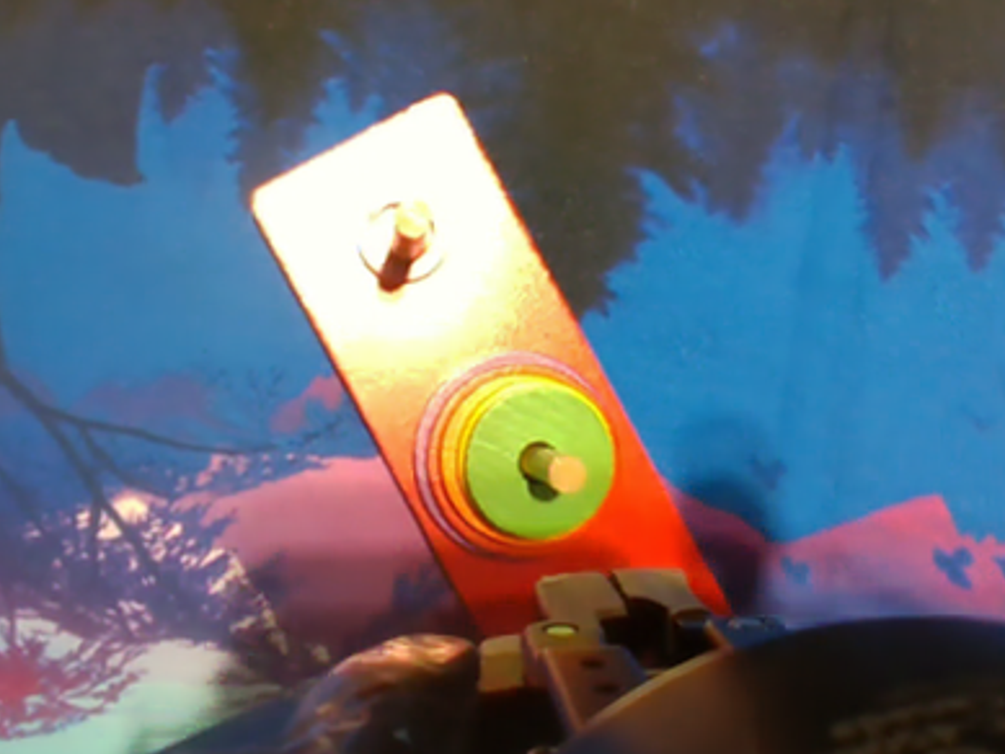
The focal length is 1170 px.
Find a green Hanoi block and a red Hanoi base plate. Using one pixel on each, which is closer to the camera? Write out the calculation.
Green Hanoi block: pixel (543, 422), depth ≈ 26.2 cm
Red Hanoi base plate: pixel (476, 311), depth ≈ 30.0 cm
Compare the depths: 26.2 < 30.0
Closer to the camera: green Hanoi block
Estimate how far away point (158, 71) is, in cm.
30.2
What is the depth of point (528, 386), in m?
0.265
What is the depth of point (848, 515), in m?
0.310
